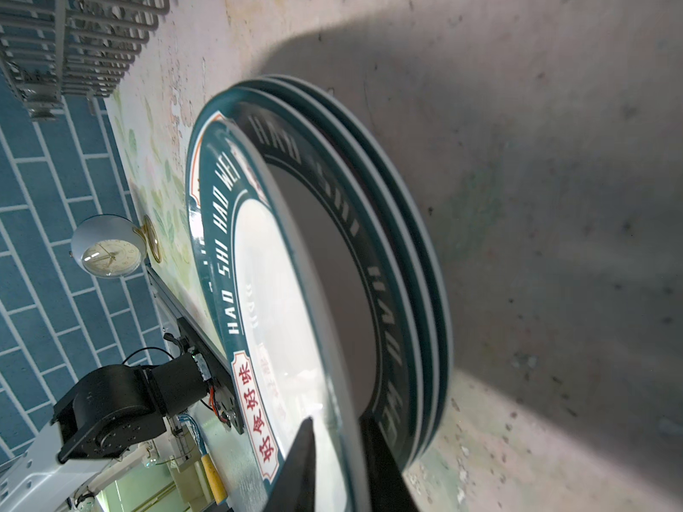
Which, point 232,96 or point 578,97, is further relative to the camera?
point 232,96

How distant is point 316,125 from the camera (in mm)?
80

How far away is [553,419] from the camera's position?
0.088 metres

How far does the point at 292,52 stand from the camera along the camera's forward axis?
12.4 centimetres

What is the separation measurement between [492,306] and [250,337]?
5.70 inches

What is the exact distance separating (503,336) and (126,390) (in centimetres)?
38.0

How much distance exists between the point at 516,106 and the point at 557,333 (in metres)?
0.057

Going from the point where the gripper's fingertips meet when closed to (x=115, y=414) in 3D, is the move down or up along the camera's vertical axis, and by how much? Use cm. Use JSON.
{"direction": "down", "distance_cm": 9.9}

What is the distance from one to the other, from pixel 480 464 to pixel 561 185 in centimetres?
10.0

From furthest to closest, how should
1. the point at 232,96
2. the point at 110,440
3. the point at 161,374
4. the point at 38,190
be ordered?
the point at 38,190 → the point at 161,374 → the point at 110,440 → the point at 232,96

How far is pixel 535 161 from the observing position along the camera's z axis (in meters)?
0.075

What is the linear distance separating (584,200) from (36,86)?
0.432m

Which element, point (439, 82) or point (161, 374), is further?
point (161, 374)

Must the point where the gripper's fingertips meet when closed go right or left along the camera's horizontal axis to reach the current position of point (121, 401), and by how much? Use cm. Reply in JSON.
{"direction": "left", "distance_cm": 23.2}

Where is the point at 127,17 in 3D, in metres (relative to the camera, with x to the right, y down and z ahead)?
(-0.155, -0.160, 0.207)

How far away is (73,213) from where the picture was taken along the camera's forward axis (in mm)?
484

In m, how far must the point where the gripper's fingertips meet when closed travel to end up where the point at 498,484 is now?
0.069

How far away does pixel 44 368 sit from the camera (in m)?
0.503

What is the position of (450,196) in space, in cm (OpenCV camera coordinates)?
(3.4, -1.7, 9.2)

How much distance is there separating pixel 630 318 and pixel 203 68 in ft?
0.750

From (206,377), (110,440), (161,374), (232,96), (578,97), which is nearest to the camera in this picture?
(578,97)

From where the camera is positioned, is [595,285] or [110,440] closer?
[595,285]

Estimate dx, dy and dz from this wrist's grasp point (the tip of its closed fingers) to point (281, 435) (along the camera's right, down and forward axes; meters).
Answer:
(-0.034, 0.047, 0.076)

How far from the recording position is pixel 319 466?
0.320 feet

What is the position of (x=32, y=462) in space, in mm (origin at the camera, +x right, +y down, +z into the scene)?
(-301, 187, 262)

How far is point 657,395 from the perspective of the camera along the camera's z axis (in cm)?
7.0

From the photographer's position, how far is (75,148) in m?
0.466
